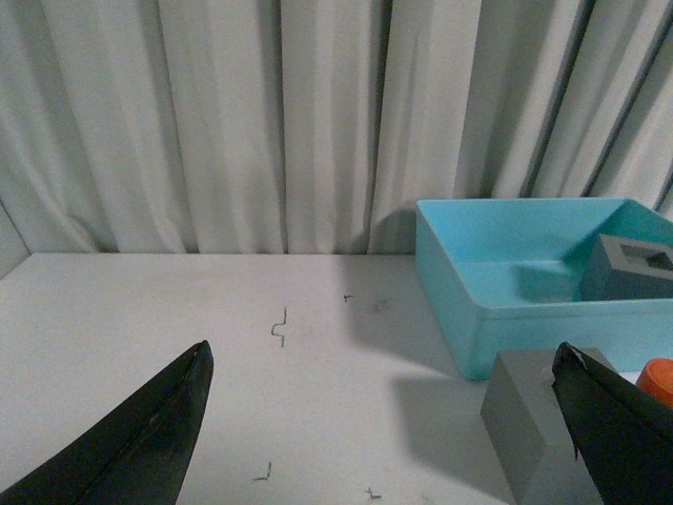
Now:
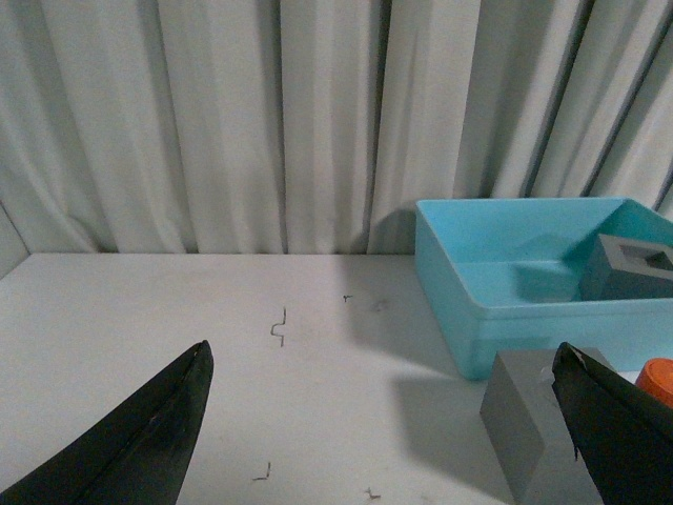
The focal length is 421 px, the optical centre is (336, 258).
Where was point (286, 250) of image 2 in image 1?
[287, 250]
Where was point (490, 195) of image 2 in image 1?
[491, 195]
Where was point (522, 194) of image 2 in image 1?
[522, 194]
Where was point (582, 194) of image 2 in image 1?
[582, 194]
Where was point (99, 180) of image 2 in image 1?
[99, 180]
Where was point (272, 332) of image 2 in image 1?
[273, 333]
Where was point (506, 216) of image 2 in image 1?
[506, 216]
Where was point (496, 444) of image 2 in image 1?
[497, 444]
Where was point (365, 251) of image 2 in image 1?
[365, 251]
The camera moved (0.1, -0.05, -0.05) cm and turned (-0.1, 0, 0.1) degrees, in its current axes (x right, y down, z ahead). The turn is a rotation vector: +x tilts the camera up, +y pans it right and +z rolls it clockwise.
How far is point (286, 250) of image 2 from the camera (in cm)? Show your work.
Match in image 1: (287, 250)
Lens distortion: small
With the camera's turn undone = (287, 250) rotated by (0.1, 0, -0.1) degrees = (287, 249)
Disparity in x = 287 - 286 = 1 px, too small to triangulate
Depth by eye ≈ 63.8 cm
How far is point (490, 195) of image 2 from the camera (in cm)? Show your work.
Match in image 1: (491, 195)
Lens distortion: small
With the camera's turn undone = (491, 195) rotated by (0.1, 0, -0.1) degrees = (491, 194)
Disparity in x = 491 - 490 = 1 px, too small to triangulate
Depth by eye ≈ 59.2 cm
